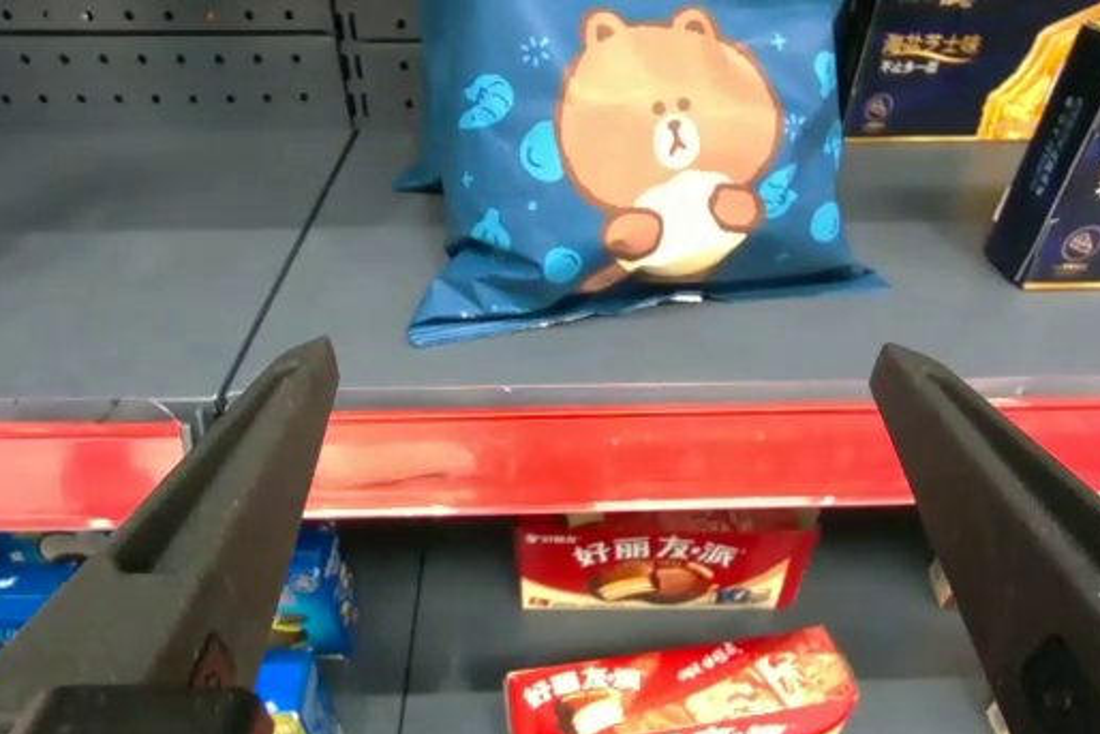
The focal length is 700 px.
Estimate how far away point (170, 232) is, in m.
0.360
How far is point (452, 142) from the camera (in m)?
0.277
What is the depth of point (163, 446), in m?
0.253
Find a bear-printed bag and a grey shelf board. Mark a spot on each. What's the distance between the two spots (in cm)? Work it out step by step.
Bear-printed bag: pixel (636, 129), depth ≈ 27.1 cm
Grey shelf board: pixel (1030, 341), depth ≈ 29.8 cm
Offset across the image ≈ 18.9 cm
Depth offset = 29.8 - 27.1 = 2.7 cm
Distance = √(offset across the image² + depth offset²) = √(18.9² + 2.7²) = 19.1 cm
